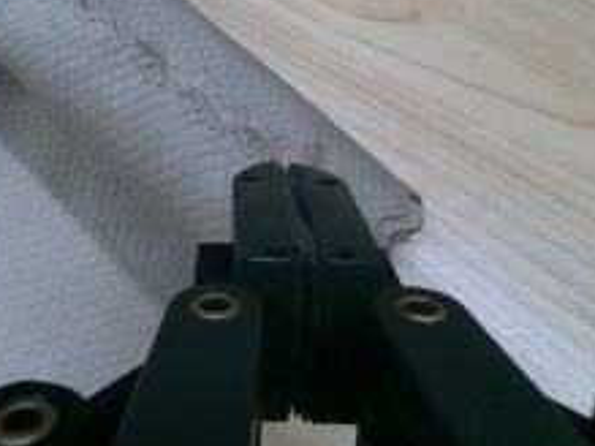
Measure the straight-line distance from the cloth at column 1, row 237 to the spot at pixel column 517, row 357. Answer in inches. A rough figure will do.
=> 5
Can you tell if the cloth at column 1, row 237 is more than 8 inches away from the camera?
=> No.
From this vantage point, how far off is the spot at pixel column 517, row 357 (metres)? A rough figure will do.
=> 0.15
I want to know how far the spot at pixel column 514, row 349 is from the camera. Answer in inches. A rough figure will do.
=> 6
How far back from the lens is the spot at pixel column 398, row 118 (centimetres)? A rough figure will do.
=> 17
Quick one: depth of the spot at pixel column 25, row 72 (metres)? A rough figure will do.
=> 0.13
